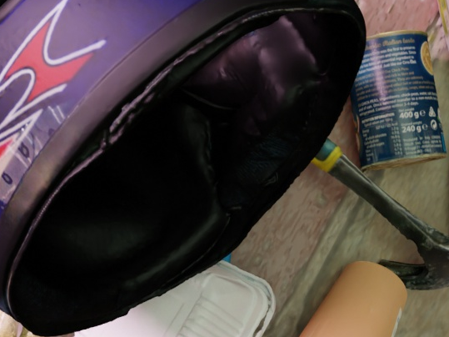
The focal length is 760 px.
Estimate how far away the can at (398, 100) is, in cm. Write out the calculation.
Opposite edges: (382, 33), (404, 164)
Actual size ≈ 11.6 cm
Size in pixels = sqrt((404 - 382)^2 + (164 - 33)^2) = 133 px
Distance from the camera = focal length * actual size / size in pixels = 760 * 11.6 / 133 = 66.3 cm
